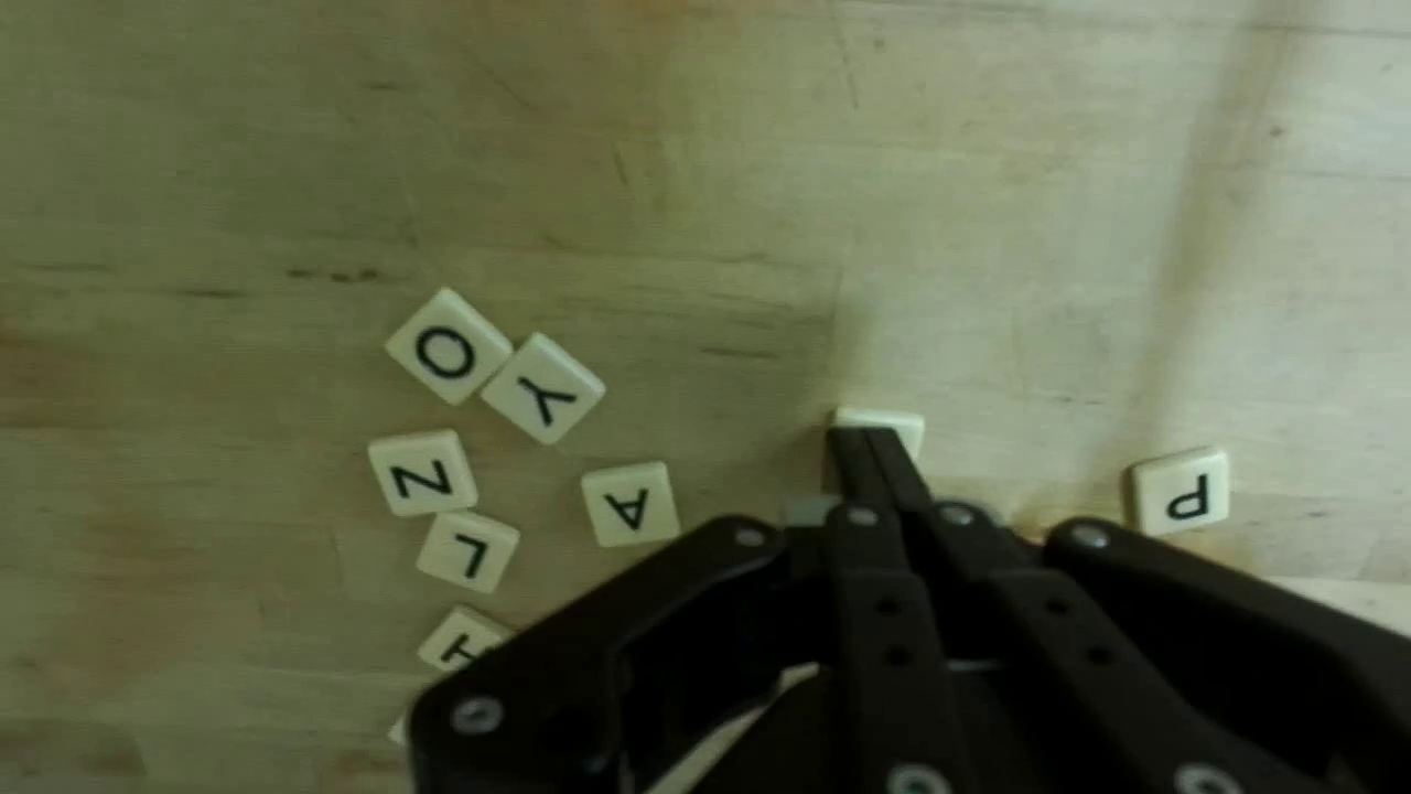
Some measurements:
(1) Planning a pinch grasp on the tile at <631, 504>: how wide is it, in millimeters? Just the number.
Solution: 20
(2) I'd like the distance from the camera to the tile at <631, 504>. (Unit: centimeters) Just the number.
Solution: 17.9
